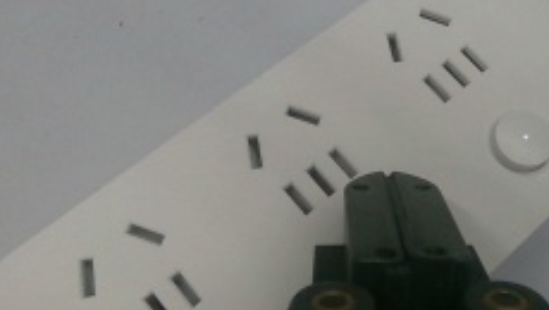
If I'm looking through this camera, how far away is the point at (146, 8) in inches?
6.5 inches.
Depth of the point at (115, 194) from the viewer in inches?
4.4 inches.
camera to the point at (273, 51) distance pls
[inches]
6.2 inches.
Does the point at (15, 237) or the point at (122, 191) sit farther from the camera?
The point at (15, 237).
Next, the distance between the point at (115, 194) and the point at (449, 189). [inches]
2.8 inches.
